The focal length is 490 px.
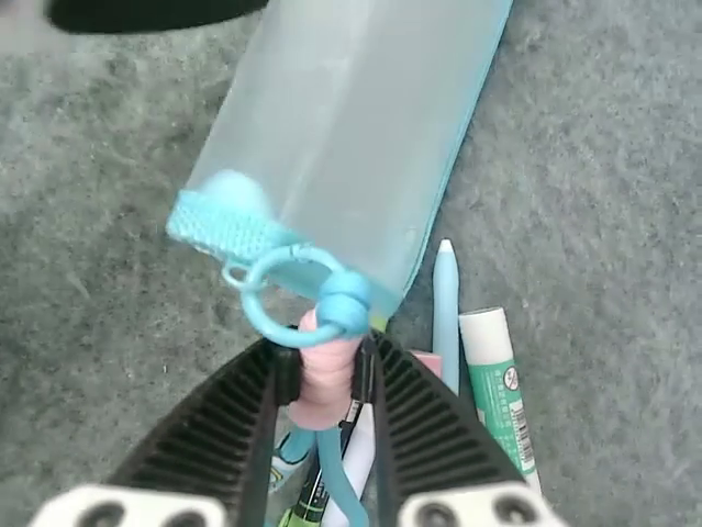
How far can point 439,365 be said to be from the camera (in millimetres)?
204

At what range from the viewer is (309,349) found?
0.12 metres

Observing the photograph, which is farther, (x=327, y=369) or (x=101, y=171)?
(x=101, y=171)

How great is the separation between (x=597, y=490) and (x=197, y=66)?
0.26 metres

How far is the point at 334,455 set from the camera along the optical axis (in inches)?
5.84

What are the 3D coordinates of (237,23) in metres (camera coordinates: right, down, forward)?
(-0.050, -0.106, 0.221)

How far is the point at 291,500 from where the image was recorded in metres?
0.20

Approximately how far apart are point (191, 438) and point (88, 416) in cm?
13.3

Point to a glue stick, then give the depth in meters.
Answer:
(496, 384), 0.205 meters

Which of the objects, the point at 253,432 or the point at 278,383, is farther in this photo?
the point at 278,383

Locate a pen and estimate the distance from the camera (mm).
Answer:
[444,318], 214 mm

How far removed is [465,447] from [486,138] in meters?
0.18

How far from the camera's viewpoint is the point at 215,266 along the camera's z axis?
0.683 ft

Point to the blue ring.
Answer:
(245, 299)

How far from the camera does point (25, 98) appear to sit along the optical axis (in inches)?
7.97

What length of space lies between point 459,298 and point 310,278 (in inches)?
4.18

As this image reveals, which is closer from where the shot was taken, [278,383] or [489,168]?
[278,383]

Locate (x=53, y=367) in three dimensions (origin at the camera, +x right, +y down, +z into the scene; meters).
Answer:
(-0.116, 0.041, 0.196)

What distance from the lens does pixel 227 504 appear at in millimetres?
78

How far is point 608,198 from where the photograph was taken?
240mm
